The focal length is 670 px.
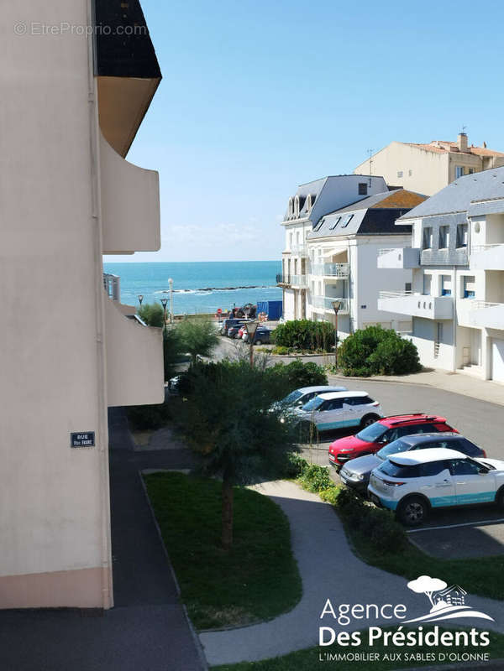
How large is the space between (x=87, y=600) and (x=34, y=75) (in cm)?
803

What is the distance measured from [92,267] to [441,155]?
50495mm

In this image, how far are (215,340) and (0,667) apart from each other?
25.1 m

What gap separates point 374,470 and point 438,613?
6.05 m

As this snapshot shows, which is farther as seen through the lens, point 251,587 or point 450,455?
point 450,455

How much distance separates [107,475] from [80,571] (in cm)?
156

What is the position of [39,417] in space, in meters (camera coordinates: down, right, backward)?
(1.25, -3.23, -10.15)

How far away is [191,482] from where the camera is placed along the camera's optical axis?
18.0 m

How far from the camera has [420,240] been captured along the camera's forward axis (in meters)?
37.6

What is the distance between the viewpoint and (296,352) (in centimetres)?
4441

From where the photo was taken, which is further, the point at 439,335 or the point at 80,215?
the point at 439,335

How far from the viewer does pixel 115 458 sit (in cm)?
2116

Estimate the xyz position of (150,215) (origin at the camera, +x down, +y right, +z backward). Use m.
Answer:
(-1.91, -1.62, -10.66)

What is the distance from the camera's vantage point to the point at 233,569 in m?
12.4

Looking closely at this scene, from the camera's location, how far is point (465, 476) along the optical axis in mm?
15695

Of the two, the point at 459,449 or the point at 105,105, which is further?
the point at 459,449

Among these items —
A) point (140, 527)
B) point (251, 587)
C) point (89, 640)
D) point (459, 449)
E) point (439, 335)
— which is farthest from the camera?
point (439, 335)

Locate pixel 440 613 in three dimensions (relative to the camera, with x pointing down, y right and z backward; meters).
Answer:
(4.36, 2.96, -10.45)

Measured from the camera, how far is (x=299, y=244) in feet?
188

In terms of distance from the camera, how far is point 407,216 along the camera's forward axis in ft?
126

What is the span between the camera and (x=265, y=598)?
1112 cm

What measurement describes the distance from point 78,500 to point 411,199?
40.8 meters

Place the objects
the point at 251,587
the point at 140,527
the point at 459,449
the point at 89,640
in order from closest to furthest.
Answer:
1. the point at 89,640
2. the point at 251,587
3. the point at 140,527
4. the point at 459,449
